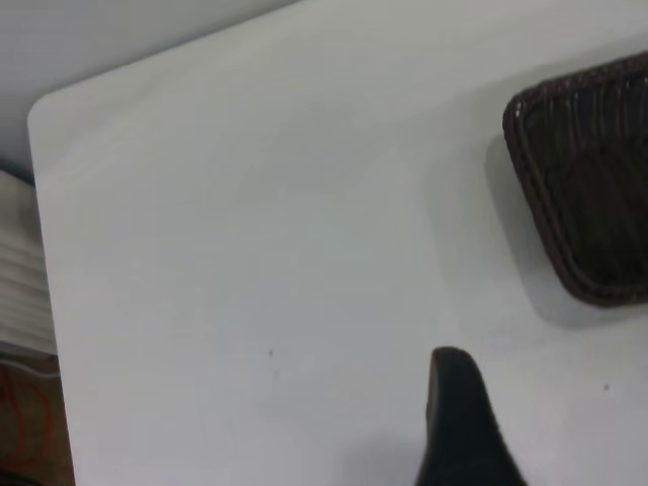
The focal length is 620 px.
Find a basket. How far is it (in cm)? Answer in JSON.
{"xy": [592, 193], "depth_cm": 56.2}
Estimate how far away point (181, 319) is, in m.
0.611
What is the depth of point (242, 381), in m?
0.583
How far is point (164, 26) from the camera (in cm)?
68.9
